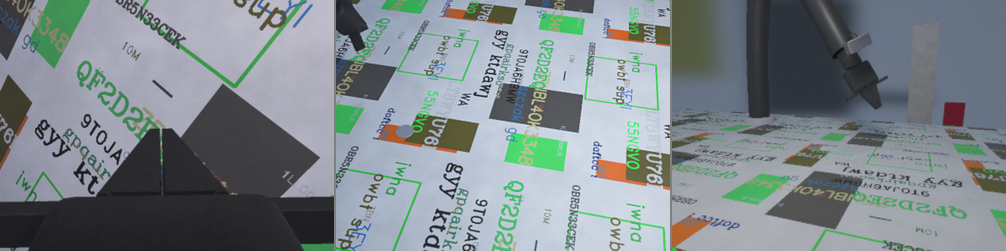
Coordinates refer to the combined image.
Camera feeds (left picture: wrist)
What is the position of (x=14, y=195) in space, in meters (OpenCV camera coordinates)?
(-0.178, 0.081, 0.310)

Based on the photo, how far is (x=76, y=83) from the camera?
0.26 metres

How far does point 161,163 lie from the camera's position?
0.22 metres

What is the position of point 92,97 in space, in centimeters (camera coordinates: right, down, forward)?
(-7.2, -2.7, 25.2)

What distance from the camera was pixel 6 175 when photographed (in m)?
0.32

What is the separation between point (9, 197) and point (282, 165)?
0.984 feet

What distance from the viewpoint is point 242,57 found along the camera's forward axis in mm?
190

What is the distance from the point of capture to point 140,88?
0.747 feet

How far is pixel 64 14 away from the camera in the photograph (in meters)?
0.26

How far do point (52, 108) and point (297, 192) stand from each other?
23.3 centimetres

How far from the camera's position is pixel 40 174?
0.947ft

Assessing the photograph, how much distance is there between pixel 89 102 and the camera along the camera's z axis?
25.3 cm

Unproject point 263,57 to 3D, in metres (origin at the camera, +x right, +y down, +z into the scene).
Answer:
(0.066, -0.047, 0.184)

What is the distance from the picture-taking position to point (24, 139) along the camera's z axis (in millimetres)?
297
